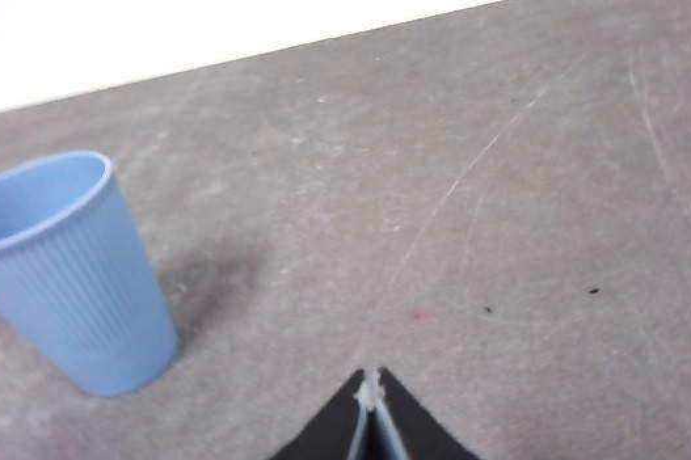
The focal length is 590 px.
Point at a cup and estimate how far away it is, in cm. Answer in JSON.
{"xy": [67, 273], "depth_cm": 25.8}
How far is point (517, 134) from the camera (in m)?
0.42
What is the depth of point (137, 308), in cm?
29.2
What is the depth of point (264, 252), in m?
0.38
